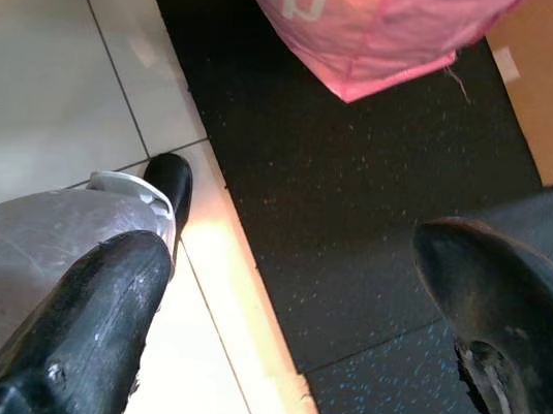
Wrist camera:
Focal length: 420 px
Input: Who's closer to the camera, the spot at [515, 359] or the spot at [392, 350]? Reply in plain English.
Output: That's the spot at [515, 359].
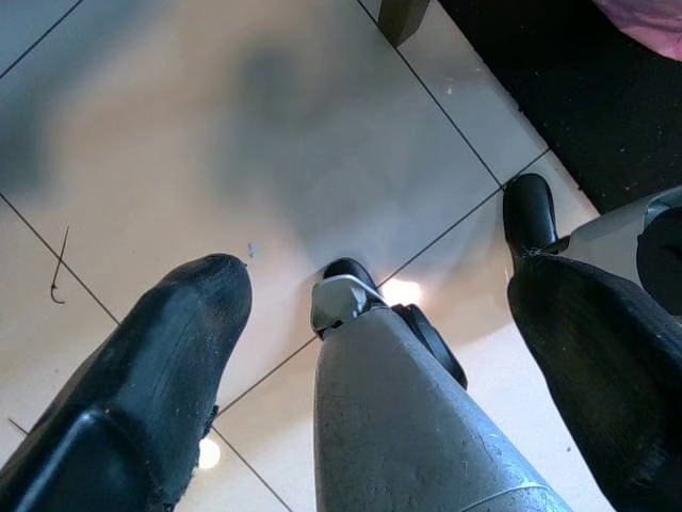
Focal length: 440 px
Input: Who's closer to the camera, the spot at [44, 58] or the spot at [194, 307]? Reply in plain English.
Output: That's the spot at [194, 307].
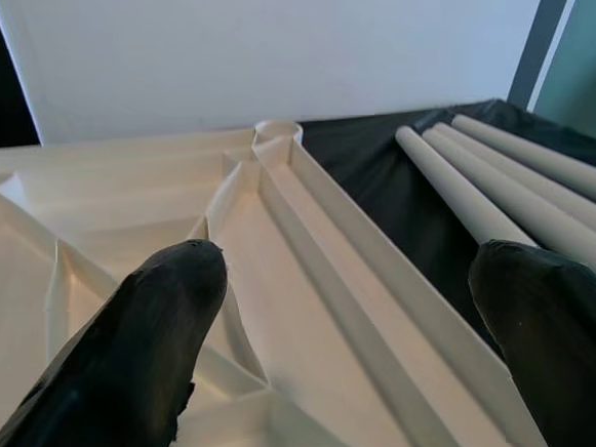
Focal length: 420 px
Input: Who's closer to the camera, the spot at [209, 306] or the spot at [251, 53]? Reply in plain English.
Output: That's the spot at [209, 306].
